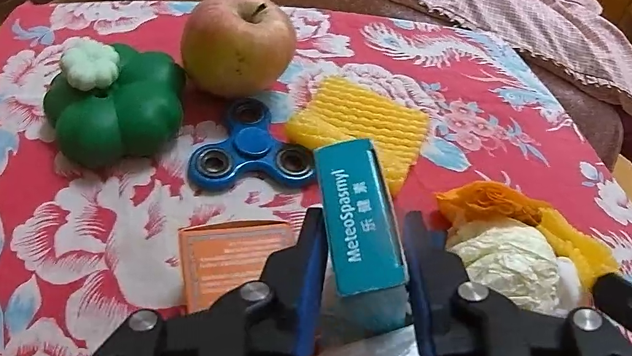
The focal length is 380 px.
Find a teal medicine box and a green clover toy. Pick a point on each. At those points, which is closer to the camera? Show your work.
Teal medicine box: at (358, 214), depth ≈ 10.4 cm
Green clover toy: at (113, 103), depth ≈ 17.1 cm
Comparison: 10.4 < 17.1
Answer: teal medicine box
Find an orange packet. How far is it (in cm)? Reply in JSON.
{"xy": [222, 256], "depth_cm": 12.0}
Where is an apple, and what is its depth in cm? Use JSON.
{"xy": [239, 39], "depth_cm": 20.0}
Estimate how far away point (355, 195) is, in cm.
10.8
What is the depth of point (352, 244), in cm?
9.9
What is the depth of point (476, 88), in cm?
34.5
